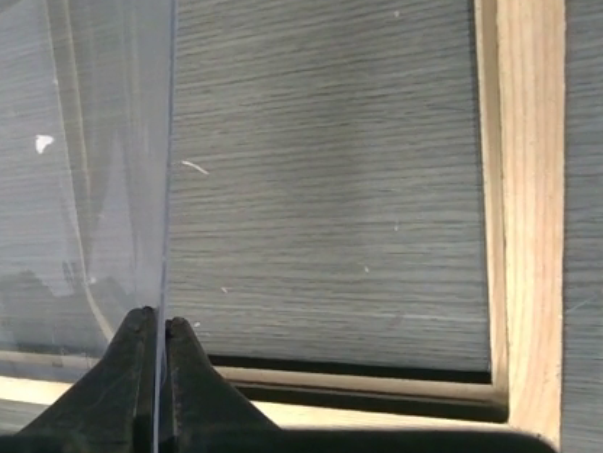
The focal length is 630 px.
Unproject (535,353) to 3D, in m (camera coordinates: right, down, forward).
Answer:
(0.074, 0.041, 0.219)

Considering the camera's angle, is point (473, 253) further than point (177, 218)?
No

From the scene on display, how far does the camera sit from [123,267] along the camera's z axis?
25.7 centimetres

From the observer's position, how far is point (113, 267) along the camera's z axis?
0.258 metres

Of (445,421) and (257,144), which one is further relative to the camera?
(445,421)

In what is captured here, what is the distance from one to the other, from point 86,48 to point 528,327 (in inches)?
6.88

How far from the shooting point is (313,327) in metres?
0.244

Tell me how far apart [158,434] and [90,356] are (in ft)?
0.748

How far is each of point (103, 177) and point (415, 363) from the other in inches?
5.39

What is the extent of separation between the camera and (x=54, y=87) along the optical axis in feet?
0.737

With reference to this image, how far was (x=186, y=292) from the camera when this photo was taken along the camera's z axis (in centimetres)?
25.2

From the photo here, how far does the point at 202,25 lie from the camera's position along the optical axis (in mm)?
202

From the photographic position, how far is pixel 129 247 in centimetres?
25.1

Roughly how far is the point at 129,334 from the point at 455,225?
125 millimetres

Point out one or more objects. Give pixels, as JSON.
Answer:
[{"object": "clear sheet", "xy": [0, 115]}]

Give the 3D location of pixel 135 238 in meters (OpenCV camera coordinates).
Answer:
(-0.067, 0.005, 0.248)

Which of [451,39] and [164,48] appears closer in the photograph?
[451,39]

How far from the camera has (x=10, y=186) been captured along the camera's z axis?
251 millimetres
